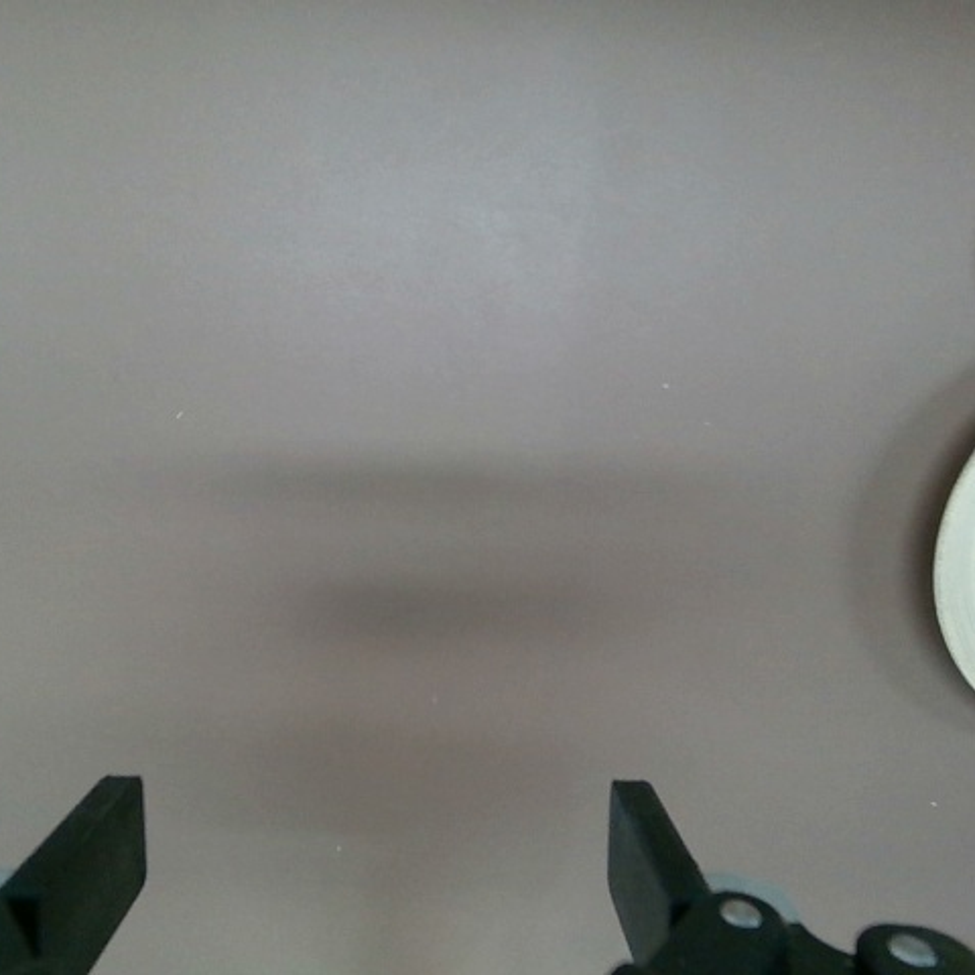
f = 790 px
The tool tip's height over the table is 396 mm.
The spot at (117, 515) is 0 mm above the table.
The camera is 544 mm above the table.
